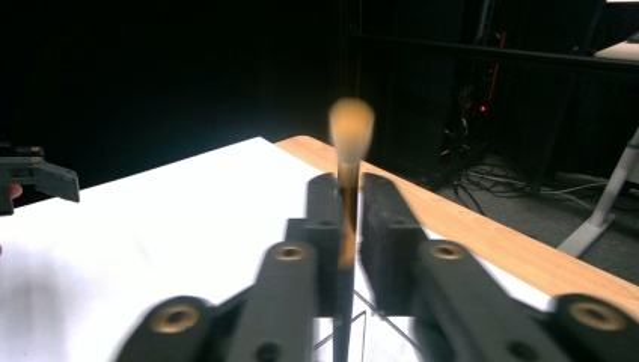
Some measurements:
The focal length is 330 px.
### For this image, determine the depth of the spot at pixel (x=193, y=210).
In this image, the depth of the spot at pixel (x=193, y=210) is roughly 41.7 centimetres.

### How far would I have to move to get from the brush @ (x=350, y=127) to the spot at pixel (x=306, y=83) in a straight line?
The real-world distance between the brush @ (x=350, y=127) and the spot at pixel (x=306, y=83) is approximately 140.5 centimetres.

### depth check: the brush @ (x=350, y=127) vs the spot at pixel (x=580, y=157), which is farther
Seen from the camera, of the brush @ (x=350, y=127) and the spot at pixel (x=580, y=157) the further one is the spot at pixel (x=580, y=157).

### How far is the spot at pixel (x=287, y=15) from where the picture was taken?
The spot at pixel (x=287, y=15) appears at a camera distance of 126.5 centimetres.

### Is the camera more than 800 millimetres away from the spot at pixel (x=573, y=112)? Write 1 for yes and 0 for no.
1

